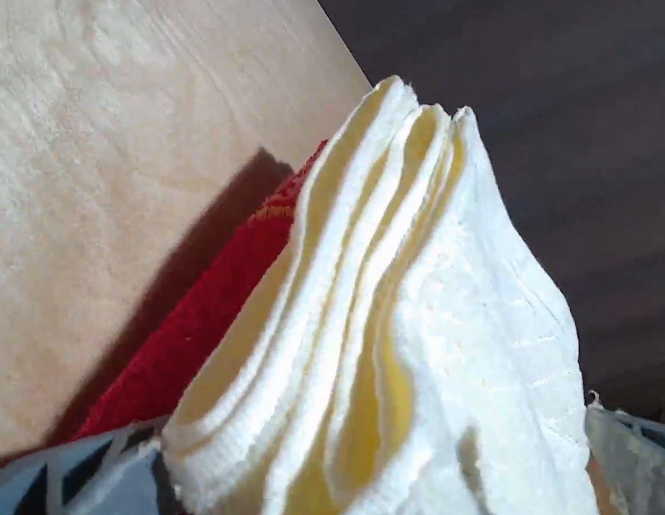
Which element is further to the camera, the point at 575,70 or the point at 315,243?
the point at 575,70

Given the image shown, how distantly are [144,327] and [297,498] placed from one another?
9.7 cm

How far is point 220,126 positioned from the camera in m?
0.235

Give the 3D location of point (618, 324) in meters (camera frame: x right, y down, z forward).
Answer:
(0.659, 0.155, 1.183)

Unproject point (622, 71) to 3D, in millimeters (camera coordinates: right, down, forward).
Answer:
(476, -314, 837)

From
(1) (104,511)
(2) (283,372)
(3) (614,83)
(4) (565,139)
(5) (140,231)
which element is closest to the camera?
(1) (104,511)

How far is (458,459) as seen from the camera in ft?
0.324

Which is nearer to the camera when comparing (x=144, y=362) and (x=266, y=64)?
(x=144, y=362)

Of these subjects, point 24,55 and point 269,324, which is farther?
point 24,55

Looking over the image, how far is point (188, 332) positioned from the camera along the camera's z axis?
158 mm

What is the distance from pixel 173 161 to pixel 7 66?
0.209 ft

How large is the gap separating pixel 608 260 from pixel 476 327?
1109 mm

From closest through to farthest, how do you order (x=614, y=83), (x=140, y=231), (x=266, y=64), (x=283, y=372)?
(x=283, y=372), (x=140, y=231), (x=266, y=64), (x=614, y=83)

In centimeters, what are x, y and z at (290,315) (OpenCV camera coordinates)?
(-0.8, 1.1, 10.7)

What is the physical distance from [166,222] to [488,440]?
13.5cm

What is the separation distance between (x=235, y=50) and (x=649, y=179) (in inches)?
36.78

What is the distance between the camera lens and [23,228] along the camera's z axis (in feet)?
0.490

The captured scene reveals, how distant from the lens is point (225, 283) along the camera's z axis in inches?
6.85

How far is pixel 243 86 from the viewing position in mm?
260

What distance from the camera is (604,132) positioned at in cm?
91.1

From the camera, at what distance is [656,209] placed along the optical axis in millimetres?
979

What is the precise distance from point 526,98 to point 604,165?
0.202 meters

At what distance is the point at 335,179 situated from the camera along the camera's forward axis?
5.21 inches
